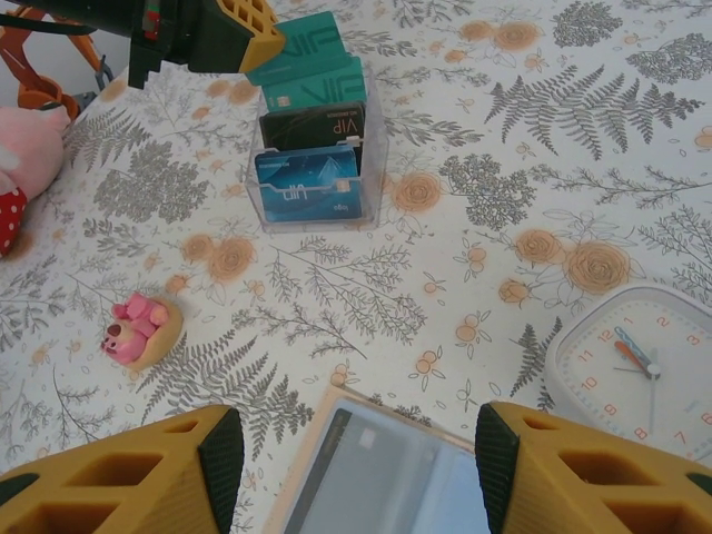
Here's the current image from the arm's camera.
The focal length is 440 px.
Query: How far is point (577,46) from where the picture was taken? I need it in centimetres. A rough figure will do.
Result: I'd estimate 39cm.
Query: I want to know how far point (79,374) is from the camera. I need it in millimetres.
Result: The depth is 381mm.
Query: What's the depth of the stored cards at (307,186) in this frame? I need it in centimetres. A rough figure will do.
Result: I'd say 36cm.
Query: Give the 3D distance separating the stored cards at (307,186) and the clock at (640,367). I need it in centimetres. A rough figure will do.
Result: About 26cm apart.
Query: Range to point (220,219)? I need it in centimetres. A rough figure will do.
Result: Maybe 42cm.
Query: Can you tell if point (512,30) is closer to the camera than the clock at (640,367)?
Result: no
